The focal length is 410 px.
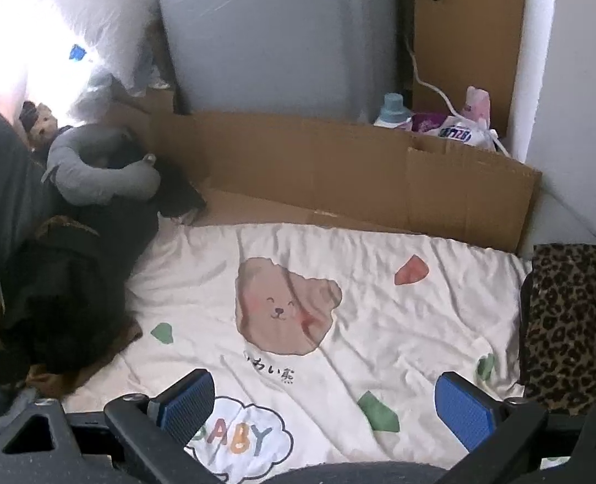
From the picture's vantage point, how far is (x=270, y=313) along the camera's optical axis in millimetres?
691

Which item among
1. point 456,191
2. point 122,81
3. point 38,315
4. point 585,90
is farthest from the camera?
point 122,81

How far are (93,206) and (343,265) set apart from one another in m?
0.544

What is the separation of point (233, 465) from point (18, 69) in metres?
0.924

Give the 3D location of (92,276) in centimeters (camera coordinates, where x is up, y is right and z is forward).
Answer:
(-5.2, -36.0, 65.3)

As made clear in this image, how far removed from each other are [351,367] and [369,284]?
6.72 inches

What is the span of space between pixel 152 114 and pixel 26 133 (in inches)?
12.62

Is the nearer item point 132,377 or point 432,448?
point 432,448

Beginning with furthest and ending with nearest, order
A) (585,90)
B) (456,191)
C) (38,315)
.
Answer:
(456,191) > (38,315) > (585,90)

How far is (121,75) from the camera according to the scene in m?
0.801

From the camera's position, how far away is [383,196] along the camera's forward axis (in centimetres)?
79.1

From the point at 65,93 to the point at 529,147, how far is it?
1.019 m

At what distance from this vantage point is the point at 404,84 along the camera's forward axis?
93.1 centimetres

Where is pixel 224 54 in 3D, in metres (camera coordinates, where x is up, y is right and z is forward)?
(0.392, -0.159, 0.785)

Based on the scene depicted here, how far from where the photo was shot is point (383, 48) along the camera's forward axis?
0.801m

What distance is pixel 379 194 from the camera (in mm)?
795

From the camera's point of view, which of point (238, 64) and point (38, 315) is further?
point (238, 64)

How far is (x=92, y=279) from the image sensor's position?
0.648m

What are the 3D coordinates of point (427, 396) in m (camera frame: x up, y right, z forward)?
(-0.222, 0.186, 0.541)

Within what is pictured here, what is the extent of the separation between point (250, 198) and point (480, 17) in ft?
2.216

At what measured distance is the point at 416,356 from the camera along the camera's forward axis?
597 millimetres

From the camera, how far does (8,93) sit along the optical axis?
2.370ft

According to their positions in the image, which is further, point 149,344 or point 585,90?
point 149,344
